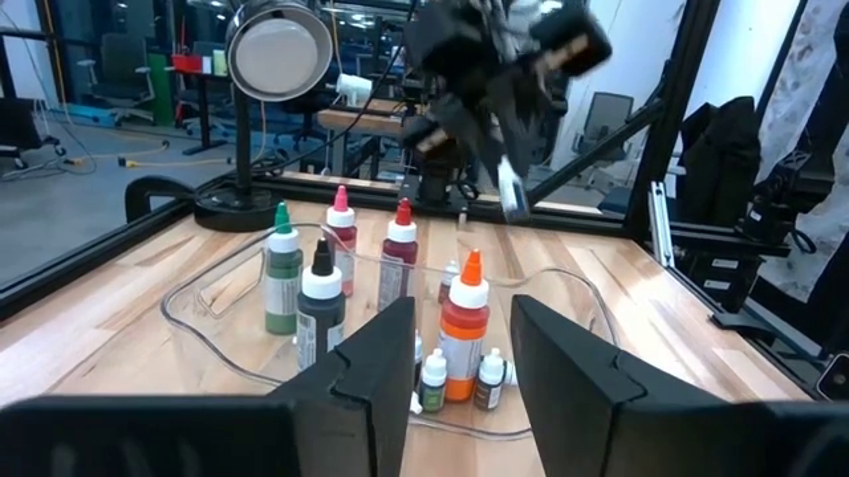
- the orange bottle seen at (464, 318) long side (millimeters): 121
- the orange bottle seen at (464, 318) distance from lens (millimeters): 310
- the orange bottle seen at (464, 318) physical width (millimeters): 33
